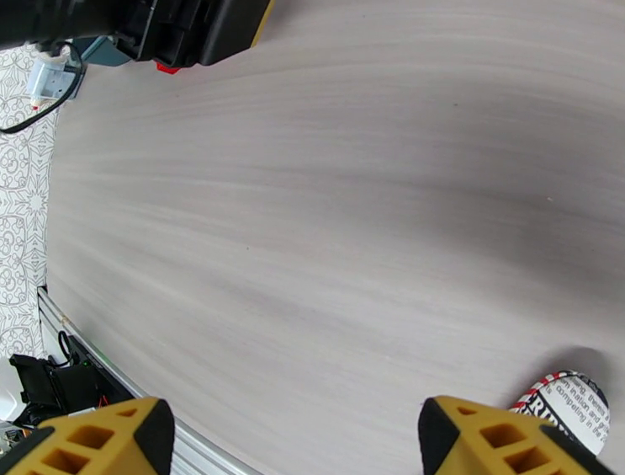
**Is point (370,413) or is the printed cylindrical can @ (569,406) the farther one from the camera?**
point (370,413)

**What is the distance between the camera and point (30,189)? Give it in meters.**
0.504 meters

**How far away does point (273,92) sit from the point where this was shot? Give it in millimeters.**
220 millimeters

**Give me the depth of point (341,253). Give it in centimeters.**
19.9 centimeters

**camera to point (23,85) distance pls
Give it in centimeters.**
43.1 centimeters

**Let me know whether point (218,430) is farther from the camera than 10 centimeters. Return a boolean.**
true

